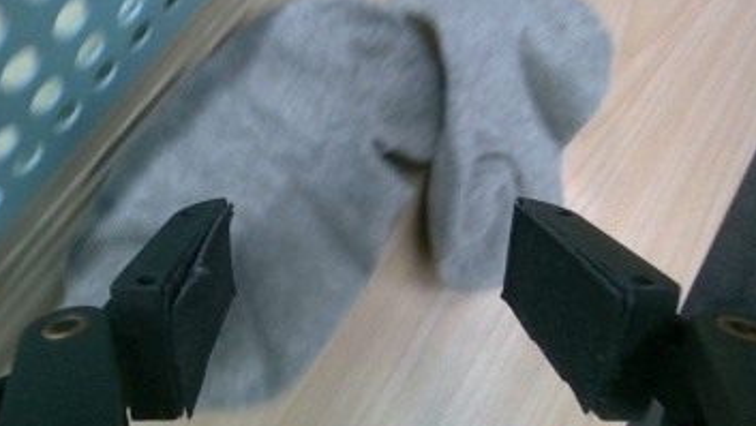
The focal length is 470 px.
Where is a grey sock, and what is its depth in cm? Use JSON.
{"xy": [311, 99], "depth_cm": 15.6}
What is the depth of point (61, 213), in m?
0.141
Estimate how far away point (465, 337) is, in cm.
16.1
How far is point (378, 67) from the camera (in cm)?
15.7
